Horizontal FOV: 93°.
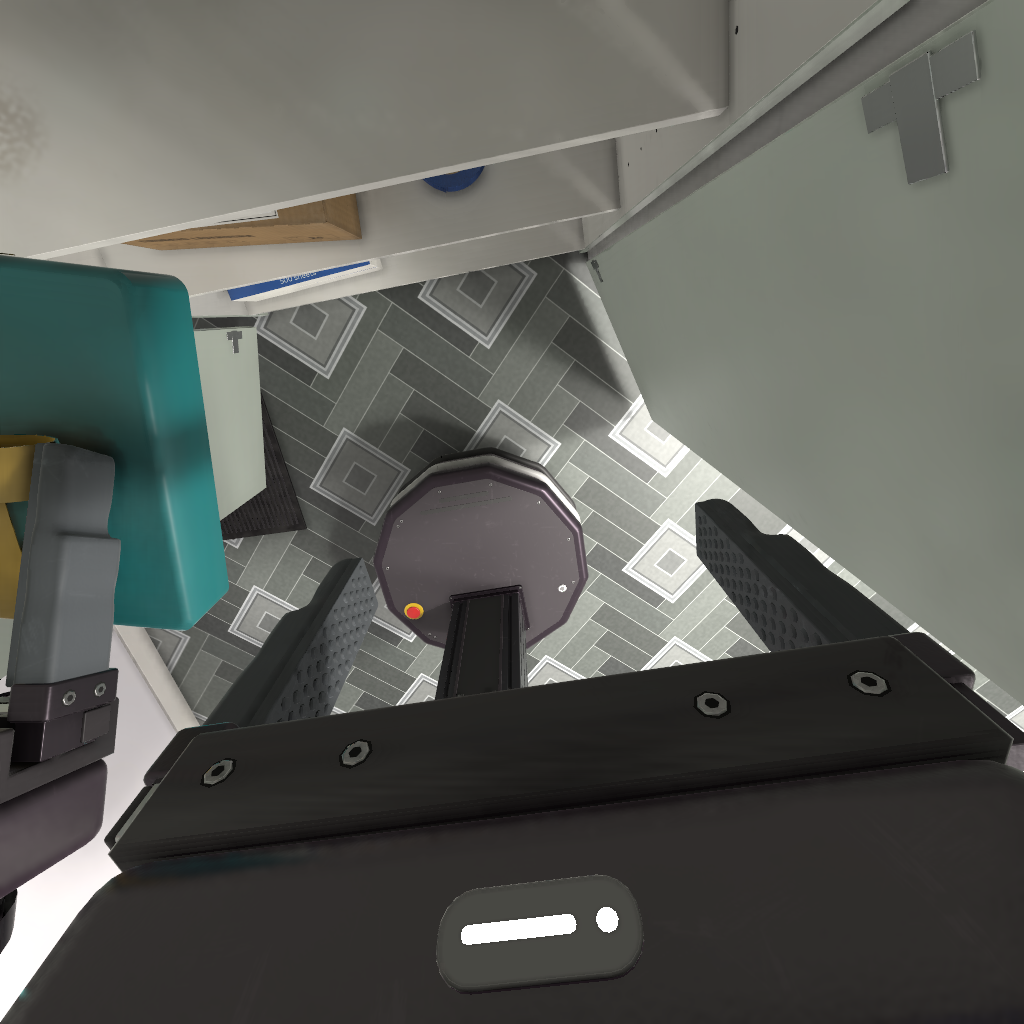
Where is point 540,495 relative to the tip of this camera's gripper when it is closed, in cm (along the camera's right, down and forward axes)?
(5.8, -5.2, 91.9)

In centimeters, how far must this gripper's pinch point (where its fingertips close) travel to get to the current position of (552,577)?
101.4

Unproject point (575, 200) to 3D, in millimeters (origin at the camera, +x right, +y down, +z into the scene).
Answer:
(91, -444, 685)

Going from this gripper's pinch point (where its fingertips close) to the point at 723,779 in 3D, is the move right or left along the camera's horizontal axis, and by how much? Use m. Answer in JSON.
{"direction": "right", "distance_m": 0.019}

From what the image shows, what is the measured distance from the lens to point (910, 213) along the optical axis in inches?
9.21

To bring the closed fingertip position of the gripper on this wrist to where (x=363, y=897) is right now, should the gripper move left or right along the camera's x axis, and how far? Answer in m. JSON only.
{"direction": "left", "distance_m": 0.022}

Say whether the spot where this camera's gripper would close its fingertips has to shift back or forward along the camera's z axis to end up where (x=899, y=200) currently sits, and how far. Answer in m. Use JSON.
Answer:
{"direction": "forward", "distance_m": 0.073}

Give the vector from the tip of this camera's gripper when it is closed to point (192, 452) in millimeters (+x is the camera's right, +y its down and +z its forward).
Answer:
(-133, -39, 28)

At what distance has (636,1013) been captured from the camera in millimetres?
39

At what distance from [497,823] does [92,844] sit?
185.4 cm

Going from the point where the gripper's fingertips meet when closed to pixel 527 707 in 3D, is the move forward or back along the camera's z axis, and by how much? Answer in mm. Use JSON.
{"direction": "back", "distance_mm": 92}

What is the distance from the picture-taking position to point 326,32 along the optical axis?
33.1 cm

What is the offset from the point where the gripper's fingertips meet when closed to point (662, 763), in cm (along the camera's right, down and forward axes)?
(1.2, 1.6, -10.4)

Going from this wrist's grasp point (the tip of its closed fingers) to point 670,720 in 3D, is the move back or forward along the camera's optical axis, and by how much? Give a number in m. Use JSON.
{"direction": "back", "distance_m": 0.099}

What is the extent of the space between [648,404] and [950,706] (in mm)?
1147

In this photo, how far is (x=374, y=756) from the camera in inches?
2.66

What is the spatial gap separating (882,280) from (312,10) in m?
0.407

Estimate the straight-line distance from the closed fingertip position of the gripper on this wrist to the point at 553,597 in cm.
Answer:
104.4

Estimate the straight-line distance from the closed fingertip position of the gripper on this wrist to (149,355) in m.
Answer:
0.146

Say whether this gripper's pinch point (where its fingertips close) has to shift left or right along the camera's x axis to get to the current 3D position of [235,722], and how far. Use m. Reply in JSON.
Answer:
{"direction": "left", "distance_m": 0.062}
